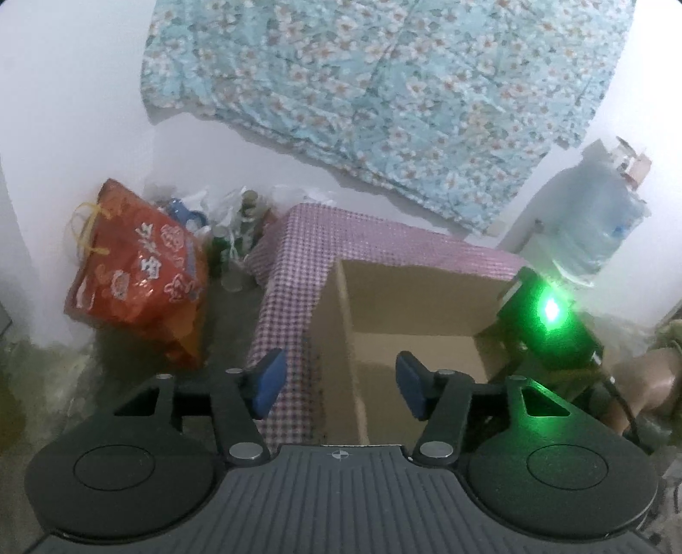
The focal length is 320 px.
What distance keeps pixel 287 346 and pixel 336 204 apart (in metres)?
0.770

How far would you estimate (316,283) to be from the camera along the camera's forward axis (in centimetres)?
39.9

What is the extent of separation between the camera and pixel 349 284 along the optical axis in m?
0.300

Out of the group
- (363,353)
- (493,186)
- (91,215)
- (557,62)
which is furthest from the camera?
(493,186)

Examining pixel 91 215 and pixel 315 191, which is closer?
pixel 91 215

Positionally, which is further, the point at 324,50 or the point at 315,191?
the point at 315,191

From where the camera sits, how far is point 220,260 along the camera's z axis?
882mm

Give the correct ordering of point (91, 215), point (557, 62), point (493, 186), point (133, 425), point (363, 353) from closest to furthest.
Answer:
point (133, 425) < point (363, 353) < point (91, 215) < point (557, 62) < point (493, 186)

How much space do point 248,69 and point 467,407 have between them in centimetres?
89.2

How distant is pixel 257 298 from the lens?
937 millimetres

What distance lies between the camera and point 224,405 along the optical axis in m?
0.078

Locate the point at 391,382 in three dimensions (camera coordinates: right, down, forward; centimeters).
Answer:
(5.4, 11.1, 32.7)

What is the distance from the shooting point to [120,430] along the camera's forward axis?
5.7 centimetres

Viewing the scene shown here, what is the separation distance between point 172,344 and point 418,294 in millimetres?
599

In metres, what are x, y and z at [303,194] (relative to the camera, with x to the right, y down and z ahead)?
(-0.118, -0.263, 0.998)

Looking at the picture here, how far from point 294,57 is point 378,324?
709 millimetres

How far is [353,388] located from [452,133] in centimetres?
86.4

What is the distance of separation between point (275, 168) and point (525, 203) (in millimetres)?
880

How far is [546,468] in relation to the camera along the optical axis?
0.156 feet

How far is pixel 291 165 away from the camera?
930mm

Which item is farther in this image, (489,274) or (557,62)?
(557,62)

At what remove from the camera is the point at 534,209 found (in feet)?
3.385

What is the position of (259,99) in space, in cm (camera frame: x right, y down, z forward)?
(-22.0, -48.1, 76.0)
